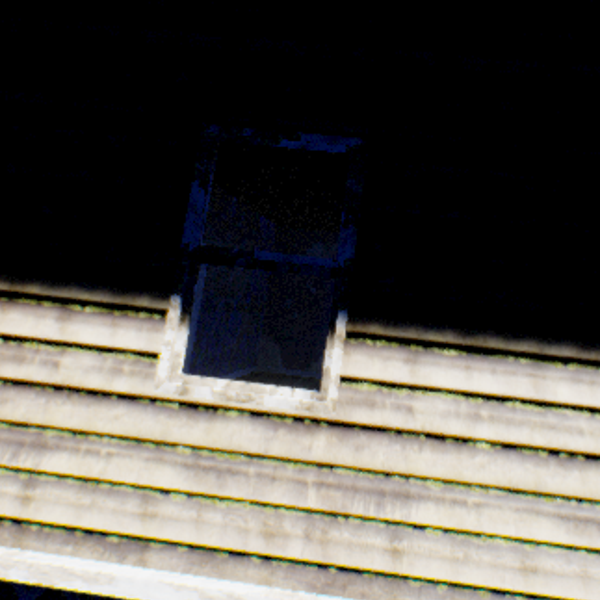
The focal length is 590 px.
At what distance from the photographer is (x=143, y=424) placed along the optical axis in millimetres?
3685

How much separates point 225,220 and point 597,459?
25.9 feet

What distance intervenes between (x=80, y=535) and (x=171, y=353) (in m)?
1.04

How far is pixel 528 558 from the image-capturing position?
3.28 meters

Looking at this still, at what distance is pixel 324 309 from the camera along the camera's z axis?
1361 cm

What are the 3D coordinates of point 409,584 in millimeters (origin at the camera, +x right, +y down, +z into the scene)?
(601, 1444, 3393)

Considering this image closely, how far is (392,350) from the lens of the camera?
3430 mm

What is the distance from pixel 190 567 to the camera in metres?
3.61

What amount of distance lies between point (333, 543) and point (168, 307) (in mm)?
1579

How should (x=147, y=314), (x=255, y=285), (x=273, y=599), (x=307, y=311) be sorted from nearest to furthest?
(x=273, y=599)
(x=147, y=314)
(x=255, y=285)
(x=307, y=311)

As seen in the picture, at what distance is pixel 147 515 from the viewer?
367cm

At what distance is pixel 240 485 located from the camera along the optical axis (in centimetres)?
357

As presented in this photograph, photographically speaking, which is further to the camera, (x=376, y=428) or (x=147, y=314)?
(x=147, y=314)

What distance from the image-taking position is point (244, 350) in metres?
12.6

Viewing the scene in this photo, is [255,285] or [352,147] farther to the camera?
[255,285]

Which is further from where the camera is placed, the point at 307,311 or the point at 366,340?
the point at 307,311

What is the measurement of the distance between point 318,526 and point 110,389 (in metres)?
1.39

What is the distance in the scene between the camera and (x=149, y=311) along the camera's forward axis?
3702 mm

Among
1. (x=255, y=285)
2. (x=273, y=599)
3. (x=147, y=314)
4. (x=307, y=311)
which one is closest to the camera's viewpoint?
(x=273, y=599)

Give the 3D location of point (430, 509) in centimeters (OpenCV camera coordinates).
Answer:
(72, 109, 338)

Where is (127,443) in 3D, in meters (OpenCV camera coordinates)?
(-0.93, 0.75, 3.70)

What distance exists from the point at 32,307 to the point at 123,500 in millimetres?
1223

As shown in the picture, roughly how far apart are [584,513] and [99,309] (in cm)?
292
